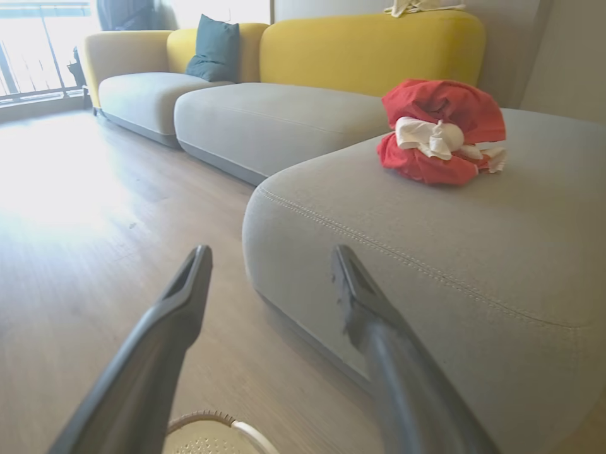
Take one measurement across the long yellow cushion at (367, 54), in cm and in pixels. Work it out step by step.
True size ≈ 103.1 cm
Edge pixels: (260, 59), (484, 50)
Size in the image = sqrt((484 - 260)^2 + (59 - 50)^2) = 224 px
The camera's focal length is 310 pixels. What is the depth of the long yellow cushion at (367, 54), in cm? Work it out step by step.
Distance from the camera = focal length * true size / size in the image = 310 * 103.1 / 224 = 142.7 cm
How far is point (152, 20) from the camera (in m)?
2.788
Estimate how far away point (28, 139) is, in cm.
199.9
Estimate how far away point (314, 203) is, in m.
0.499
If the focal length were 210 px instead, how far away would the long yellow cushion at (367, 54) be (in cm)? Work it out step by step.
Distance from the camera = focal length * true size / size in the image = 210 * 103.1 / 224 = 96.7 cm
